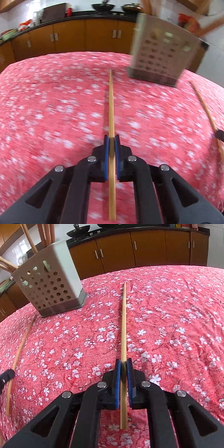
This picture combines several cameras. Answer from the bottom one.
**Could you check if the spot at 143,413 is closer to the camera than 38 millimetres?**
No

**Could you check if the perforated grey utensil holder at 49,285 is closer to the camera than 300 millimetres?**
Yes

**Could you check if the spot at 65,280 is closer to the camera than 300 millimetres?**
Yes

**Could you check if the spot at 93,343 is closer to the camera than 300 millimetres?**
Yes

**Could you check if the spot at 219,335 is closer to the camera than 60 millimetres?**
No

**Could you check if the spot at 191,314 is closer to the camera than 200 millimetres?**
Yes

